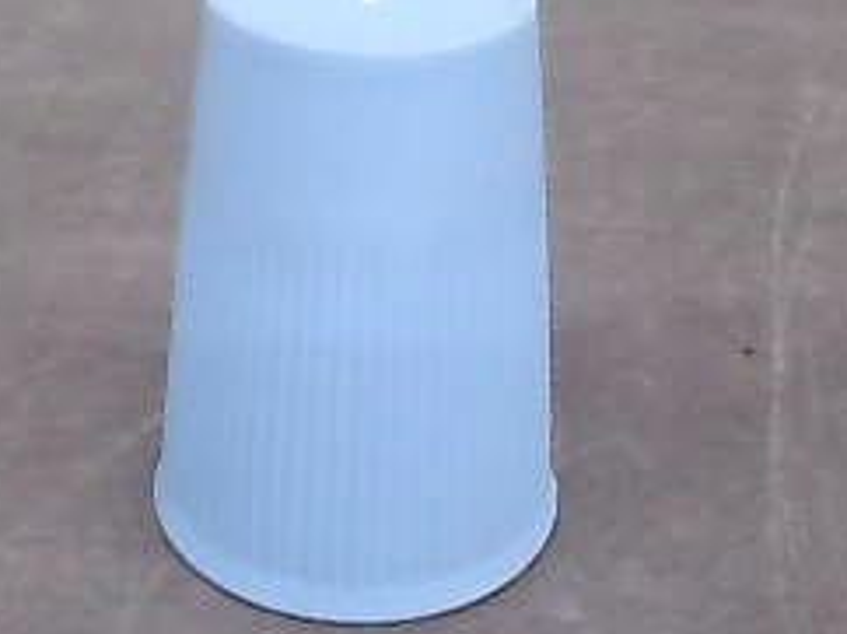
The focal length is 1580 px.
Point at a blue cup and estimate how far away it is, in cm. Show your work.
Pixel: (351, 474)
Endpoints: (176, 278), (547, 278)
Apparent span = 547 - 176 = 371 px
True span ≈ 6.7 cm
Depth = focal length · true span / apparent span = 1580 · 6.7 / 371 = 28.5 cm
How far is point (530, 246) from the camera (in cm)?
28.3
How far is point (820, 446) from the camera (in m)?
0.346
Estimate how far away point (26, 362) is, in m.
0.366
